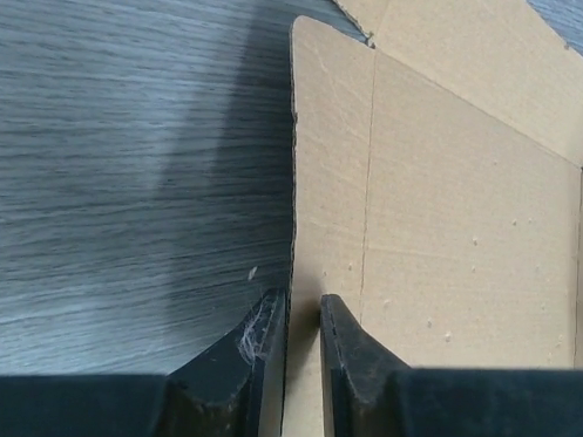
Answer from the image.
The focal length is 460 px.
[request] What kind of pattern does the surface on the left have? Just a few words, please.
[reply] Streaky, wood-like grain
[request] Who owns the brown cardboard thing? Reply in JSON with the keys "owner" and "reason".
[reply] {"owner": null, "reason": "The photo doesn't show who owns it, so I can't tell."}
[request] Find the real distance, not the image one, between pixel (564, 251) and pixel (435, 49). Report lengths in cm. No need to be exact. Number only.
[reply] 20
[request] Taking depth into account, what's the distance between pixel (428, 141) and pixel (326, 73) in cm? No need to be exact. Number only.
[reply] 7
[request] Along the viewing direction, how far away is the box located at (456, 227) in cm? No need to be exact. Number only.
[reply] 23
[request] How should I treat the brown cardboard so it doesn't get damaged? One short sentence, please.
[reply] Hold it gently and bend it only along its creases.
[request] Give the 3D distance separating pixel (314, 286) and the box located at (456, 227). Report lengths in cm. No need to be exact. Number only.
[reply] 10
